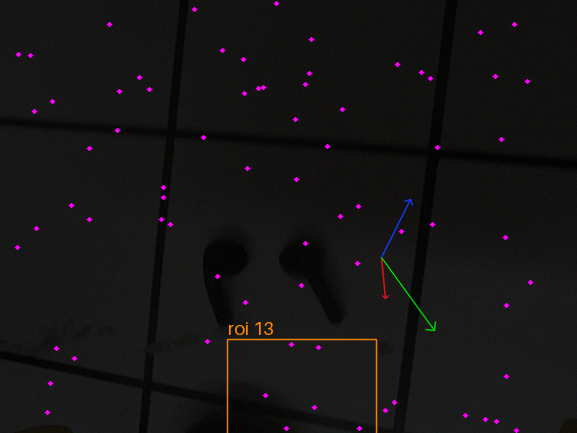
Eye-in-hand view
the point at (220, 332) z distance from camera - 199 mm
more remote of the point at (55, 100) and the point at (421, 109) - The point at (55, 100)
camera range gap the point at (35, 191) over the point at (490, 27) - 46 mm
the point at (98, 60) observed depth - 218 mm
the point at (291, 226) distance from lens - 193 mm
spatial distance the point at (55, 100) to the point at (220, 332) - 119 mm
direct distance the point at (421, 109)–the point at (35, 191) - 160 mm
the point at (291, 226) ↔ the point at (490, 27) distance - 96 mm
